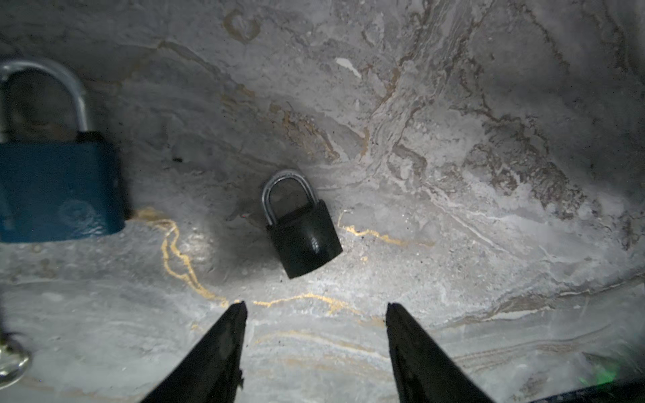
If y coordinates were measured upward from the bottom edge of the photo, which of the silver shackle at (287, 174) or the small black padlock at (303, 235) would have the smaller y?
the small black padlock

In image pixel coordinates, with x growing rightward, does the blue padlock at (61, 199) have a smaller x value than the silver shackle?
yes

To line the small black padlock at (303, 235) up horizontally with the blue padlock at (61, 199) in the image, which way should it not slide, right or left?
right

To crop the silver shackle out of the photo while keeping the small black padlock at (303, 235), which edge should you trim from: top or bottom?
top

